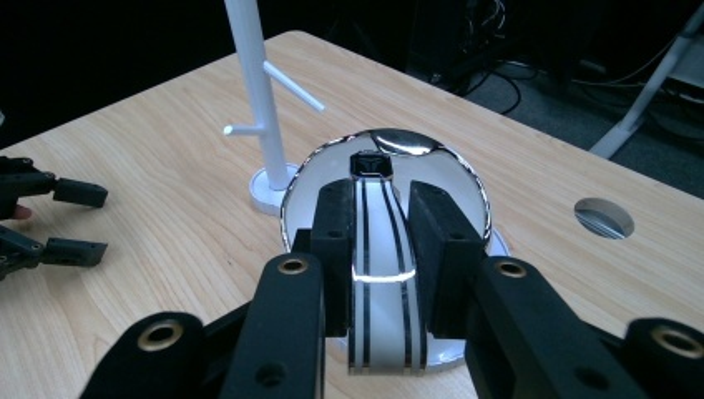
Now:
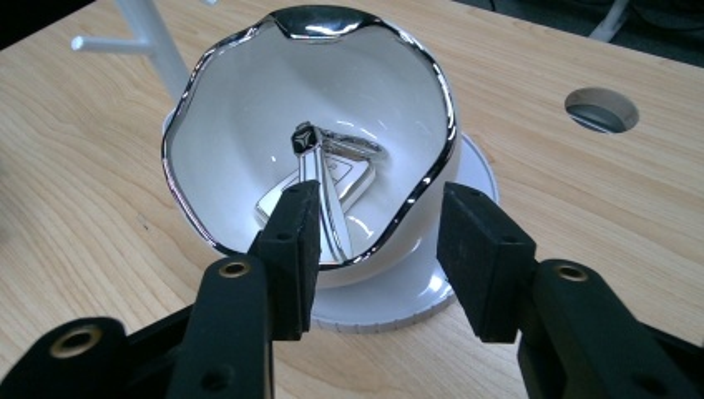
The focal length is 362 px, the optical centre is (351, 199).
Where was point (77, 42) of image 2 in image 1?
[228, 129]
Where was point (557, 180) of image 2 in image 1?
[563, 271]
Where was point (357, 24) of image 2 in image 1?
[430, 149]
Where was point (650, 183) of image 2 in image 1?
[639, 284]
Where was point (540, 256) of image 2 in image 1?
hidden
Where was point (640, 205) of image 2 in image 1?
[629, 301]
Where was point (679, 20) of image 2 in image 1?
[693, 130]
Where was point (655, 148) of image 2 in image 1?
[645, 256]
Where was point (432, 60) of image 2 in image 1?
[476, 176]
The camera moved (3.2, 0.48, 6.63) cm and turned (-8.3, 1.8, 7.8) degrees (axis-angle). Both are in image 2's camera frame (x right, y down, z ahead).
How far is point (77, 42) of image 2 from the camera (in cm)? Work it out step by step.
Match in image 1: (228, 129)
Lens distortion: small
Corrected for the turn = (228, 129) rotated by (8.3, -1.8, -7.8) degrees = (198, 91)
Shift in x = 198 - 77 = 121 px
Pixels from centre = 198 - 351 = -153 px
Depth = (focal length × move right - pixels from centre × move ahead) / shift = (362 × 3.2 - (-153) × 6.63) / 121 = (1158.4 - (-1014.39)) / 121 = 2172.79 / 121 = 18.0 cm
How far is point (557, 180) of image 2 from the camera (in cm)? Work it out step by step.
Match in image 1: (563, 271)
Lens distortion: small
Corrected for the turn = (563, 271) rotated by (8.3, -1.8, -7.8) degrees = (550, 189)
Shift in y = 189 - 180 = 9 px, too small to triangulate
Depth ≈ 23.7 cm
